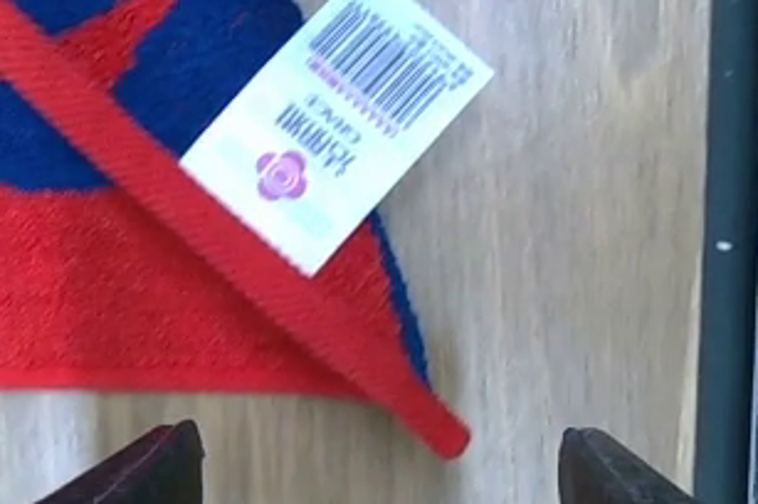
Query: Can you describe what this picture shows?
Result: A red and blue cloth with a printed white tag attached lies on a wooden surface, with dark gripper tips at the bottom and a dark strip along the right side.
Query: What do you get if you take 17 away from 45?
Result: 28
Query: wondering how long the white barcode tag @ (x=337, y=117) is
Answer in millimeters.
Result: 50 mm.
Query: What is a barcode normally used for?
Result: It is scanned to identify a product, often at a shop checkout.
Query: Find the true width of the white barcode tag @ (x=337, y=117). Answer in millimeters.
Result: 30 mm.
